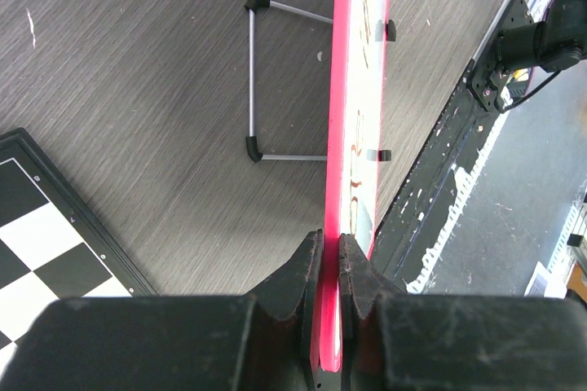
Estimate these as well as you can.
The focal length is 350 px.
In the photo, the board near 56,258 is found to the left of the gripper.
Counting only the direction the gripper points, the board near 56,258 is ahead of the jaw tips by 5 cm.
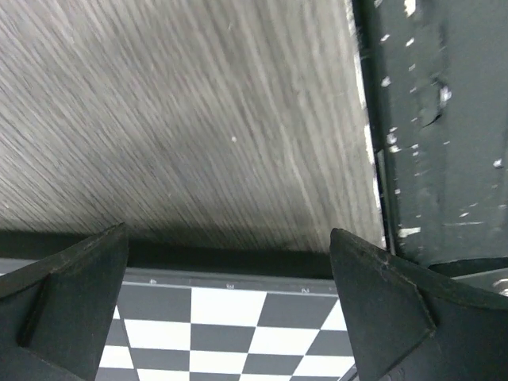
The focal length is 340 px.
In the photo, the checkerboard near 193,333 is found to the left of the gripper.
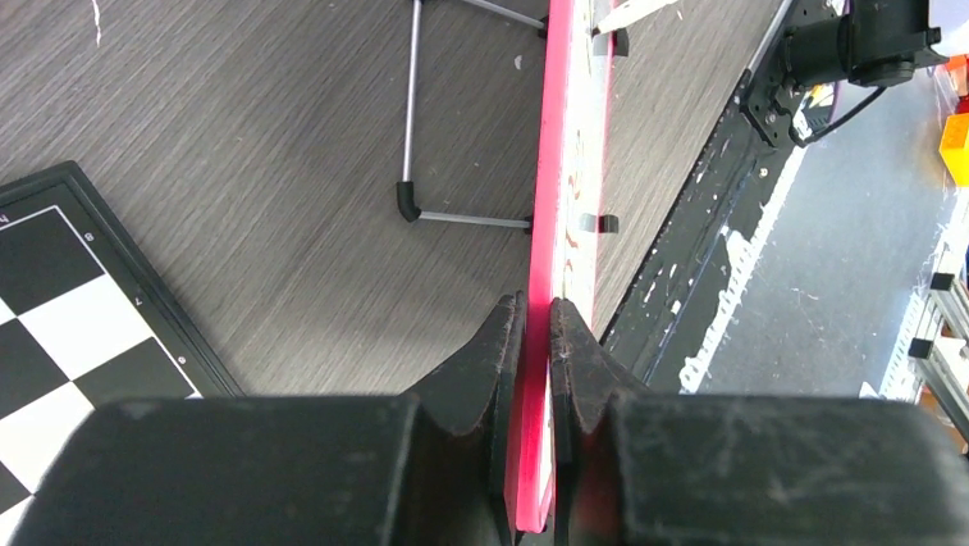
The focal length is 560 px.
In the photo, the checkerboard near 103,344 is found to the left of the gripper.
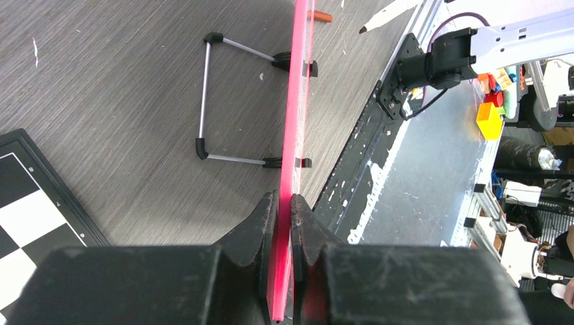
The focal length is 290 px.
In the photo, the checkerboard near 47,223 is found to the left of the gripper.
